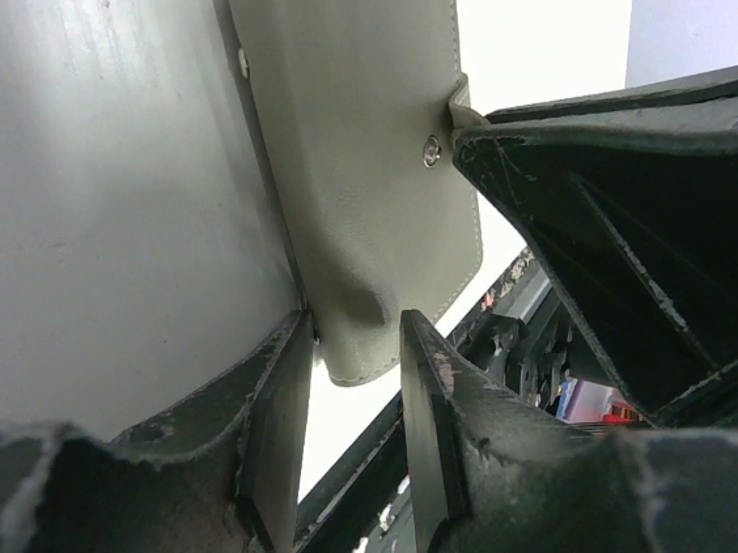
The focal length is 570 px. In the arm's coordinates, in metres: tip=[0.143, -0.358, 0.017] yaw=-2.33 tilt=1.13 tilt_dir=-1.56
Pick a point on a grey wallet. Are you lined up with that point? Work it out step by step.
Grey wallet: pixel (344, 17)
Going straight down, the gripper lands at: (352, 322)
Error right in the picture ≈ -0.012 m
Error up in the picture ≈ 0.073 m
Picture right, in the arm's axes = (cos(yaw), sin(yaw)) = (cos(-2.33), sin(-2.33)) = (-0.688, -0.725)
Picture up, in the arm's axes = (-sin(yaw), cos(yaw)) = (0.725, -0.688)
Move = error right × picture right + error up × picture up = -0.012 × (-0.688, -0.725) + 0.073 × (0.725, -0.688) = (0.061, -0.042) m
Goal = tip + move = (0.143, -0.358) + (0.061, -0.042) = (0.204, -0.400) m
Length of the move = √(0.061² + (-0.042)²) = 0.074 m
Lined up (within 0.02 m)? 0.074 ≥ 0.02, so no
